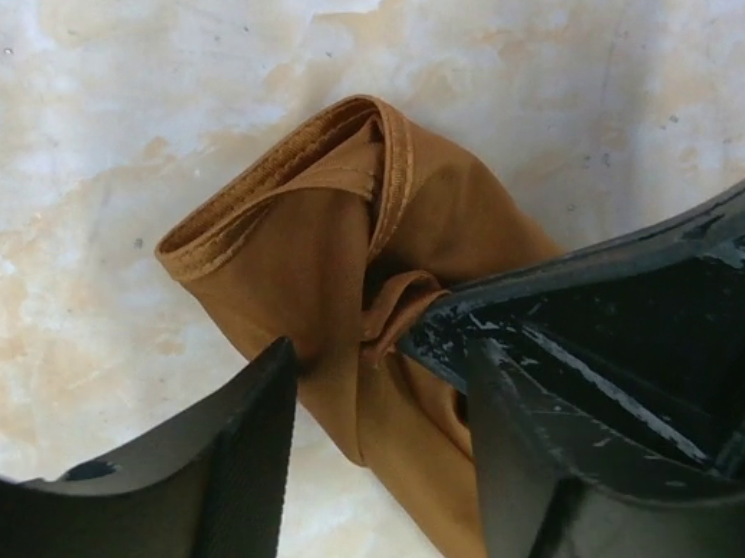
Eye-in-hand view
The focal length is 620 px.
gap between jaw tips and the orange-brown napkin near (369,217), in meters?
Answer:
0.033
